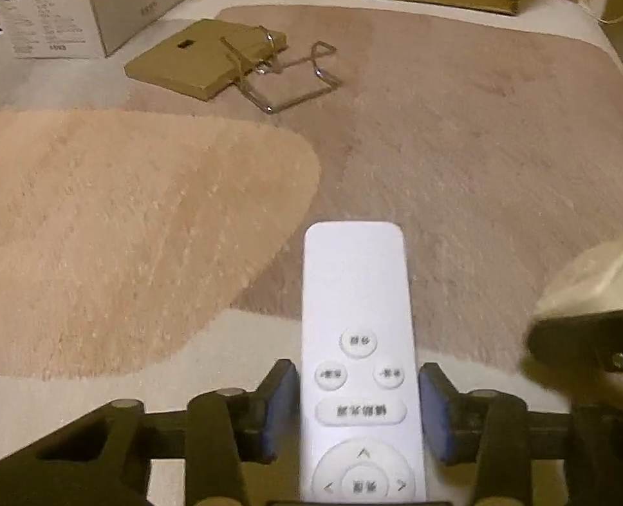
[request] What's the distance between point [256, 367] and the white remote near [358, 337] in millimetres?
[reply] 43
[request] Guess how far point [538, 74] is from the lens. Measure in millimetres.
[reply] 305
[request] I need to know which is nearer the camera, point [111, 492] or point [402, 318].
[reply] point [111, 492]
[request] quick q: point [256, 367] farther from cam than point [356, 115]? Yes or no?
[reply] no
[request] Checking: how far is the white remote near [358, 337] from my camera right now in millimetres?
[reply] 154
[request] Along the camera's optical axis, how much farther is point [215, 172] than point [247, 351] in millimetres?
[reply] 66
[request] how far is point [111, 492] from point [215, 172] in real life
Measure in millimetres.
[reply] 198
